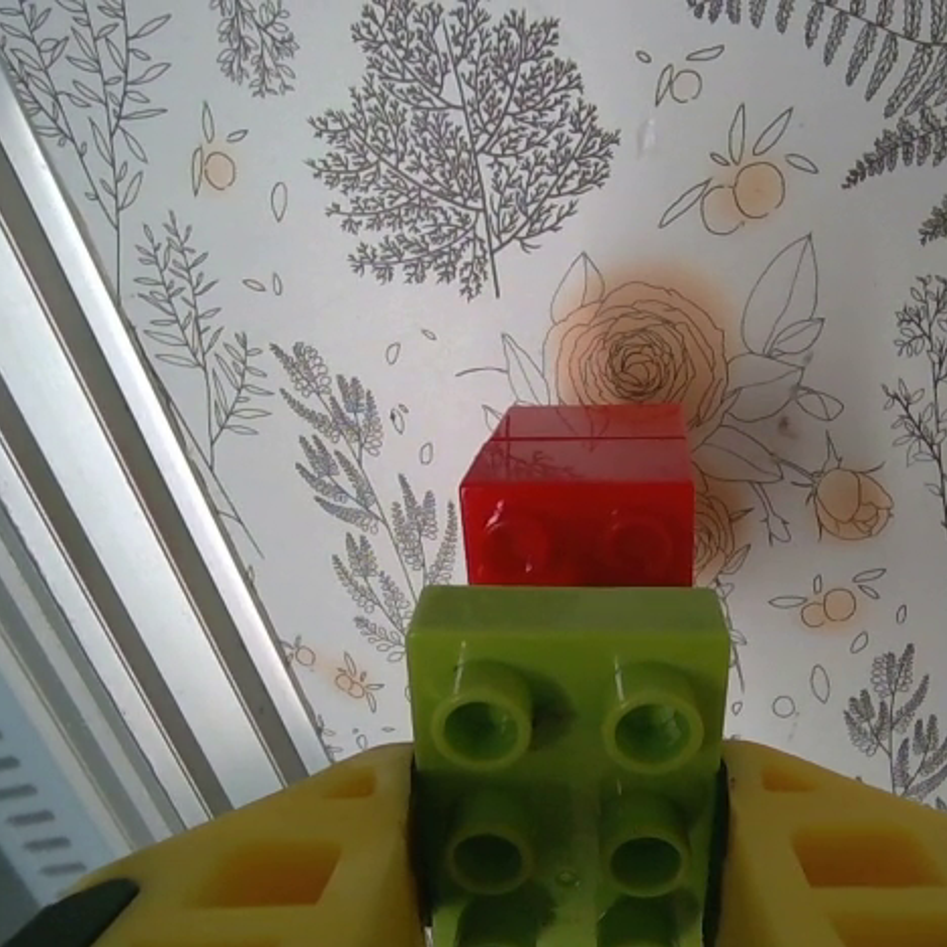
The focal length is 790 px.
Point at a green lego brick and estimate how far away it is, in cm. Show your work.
Position in the image: (565, 703)
Edges: (417, 779), (715, 779)
Size in pixels = 715 - 417 = 298 px
True size ≈ 3.0 cm
Distance = focal length × true size / size in pixels = 790 × 3.0 / 298 = 8.0 cm
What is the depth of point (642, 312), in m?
0.171
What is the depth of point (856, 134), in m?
0.153
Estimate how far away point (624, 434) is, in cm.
12.6
